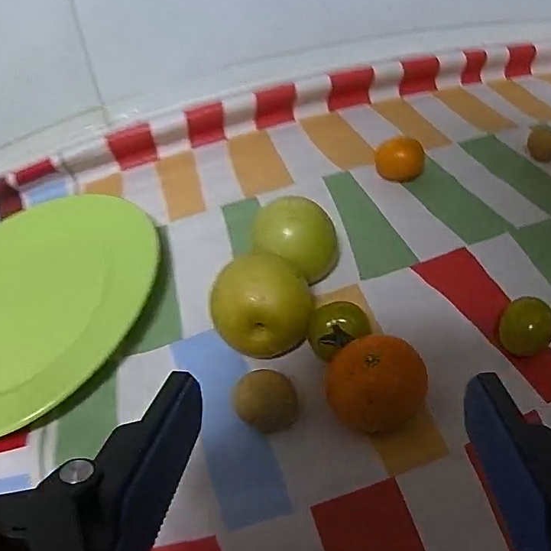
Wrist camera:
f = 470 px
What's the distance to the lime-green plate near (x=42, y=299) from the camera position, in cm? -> about 26.7 cm
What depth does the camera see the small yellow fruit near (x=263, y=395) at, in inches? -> about 7.3 in
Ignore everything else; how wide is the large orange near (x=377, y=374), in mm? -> about 41 mm
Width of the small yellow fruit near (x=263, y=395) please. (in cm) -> about 2.9 cm
